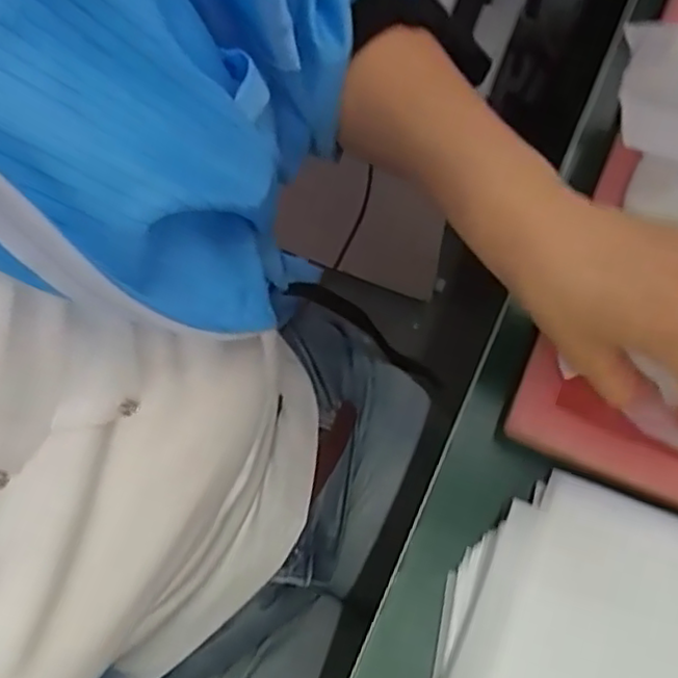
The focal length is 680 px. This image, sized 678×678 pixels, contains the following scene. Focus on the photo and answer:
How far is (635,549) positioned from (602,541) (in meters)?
0.017

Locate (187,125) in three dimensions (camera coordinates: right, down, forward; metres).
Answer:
(-0.045, -0.064, 0.233)

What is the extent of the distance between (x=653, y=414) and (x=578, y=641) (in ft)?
0.414

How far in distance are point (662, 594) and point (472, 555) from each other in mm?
100

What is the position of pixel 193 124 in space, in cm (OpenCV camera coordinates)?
(-4.4, -6.5, 23.4)

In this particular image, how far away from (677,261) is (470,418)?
0.251m

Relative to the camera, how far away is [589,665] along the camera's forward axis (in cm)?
32.3

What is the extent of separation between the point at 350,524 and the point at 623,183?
11.88 inches

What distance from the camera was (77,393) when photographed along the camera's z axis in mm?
230

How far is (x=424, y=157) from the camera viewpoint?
13.40 inches

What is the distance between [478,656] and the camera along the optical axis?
33.8 cm

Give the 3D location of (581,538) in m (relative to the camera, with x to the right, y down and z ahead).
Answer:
(0.131, 0.109, 0.337)

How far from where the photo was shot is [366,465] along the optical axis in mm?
516

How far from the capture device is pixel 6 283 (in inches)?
8.00

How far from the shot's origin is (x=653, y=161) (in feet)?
1.175

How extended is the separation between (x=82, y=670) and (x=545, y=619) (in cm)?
22.5

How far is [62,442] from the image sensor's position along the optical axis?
234 mm

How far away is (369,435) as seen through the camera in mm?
524
